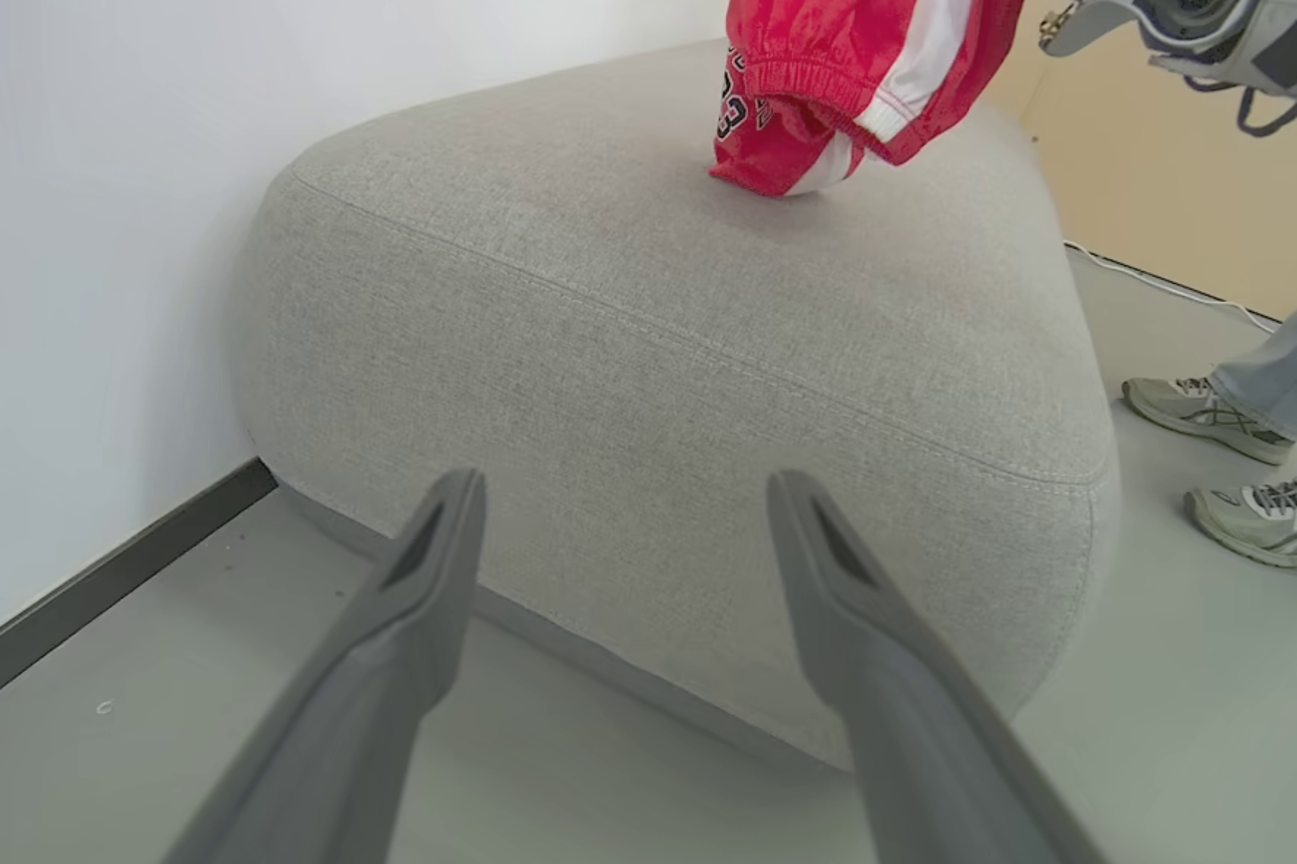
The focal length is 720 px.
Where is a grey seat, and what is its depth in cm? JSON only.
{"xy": [656, 322], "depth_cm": 37.2}
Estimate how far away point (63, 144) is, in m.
0.36
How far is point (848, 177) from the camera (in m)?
0.48
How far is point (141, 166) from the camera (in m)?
0.40
